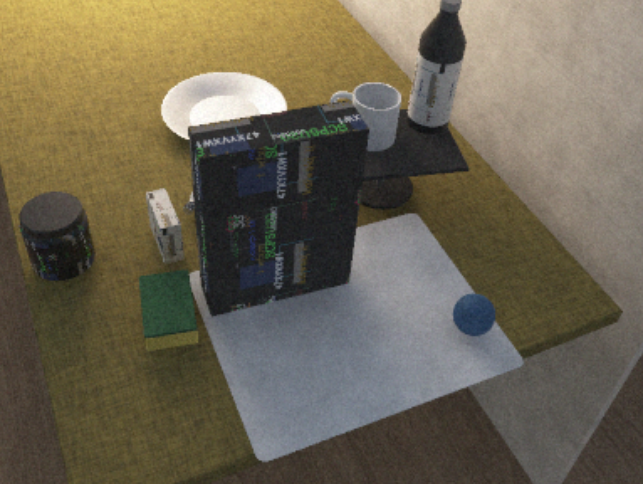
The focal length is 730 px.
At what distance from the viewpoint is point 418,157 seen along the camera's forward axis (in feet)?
3.614

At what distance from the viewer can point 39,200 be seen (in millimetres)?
987

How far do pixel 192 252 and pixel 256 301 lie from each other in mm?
138

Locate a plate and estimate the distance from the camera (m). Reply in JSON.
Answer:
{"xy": [219, 99], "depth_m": 1.326}

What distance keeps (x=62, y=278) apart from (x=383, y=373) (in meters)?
0.456

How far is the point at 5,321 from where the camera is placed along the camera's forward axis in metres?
1.772

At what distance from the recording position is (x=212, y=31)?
1497mm

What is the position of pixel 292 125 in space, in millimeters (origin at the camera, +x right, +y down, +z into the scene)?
(-33, -136, 841)

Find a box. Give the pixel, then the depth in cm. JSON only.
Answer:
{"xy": [276, 202], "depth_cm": 87.9}

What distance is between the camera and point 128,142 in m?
1.235

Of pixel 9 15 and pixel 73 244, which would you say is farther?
pixel 9 15

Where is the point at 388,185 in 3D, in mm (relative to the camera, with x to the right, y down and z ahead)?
(110, -92, 1186)

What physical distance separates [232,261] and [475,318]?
12.79 inches

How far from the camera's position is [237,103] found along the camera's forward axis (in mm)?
1323

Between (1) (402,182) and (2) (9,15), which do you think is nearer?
(1) (402,182)

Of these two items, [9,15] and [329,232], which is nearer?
[329,232]

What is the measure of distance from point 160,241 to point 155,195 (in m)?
0.067

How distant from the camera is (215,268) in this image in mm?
925

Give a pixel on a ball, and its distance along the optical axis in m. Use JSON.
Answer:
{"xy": [474, 315], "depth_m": 0.957}

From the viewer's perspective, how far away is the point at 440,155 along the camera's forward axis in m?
1.107
